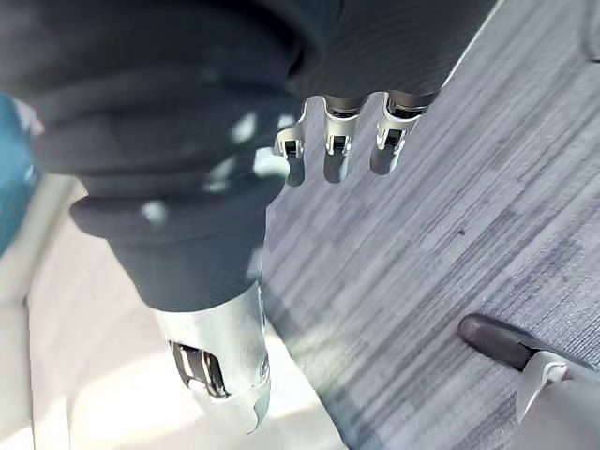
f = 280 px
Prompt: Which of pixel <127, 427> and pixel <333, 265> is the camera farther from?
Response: Pixel <333, 265>

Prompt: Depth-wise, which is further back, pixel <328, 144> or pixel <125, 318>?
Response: Pixel <125, 318>

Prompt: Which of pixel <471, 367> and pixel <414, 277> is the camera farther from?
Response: Pixel <414, 277>

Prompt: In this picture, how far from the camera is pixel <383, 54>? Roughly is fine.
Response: 62 millimetres

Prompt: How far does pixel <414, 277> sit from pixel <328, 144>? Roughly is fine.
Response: 502 millimetres

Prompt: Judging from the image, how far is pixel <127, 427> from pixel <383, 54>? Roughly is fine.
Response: 586 millimetres

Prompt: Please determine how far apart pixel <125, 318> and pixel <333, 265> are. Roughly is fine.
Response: 477 millimetres

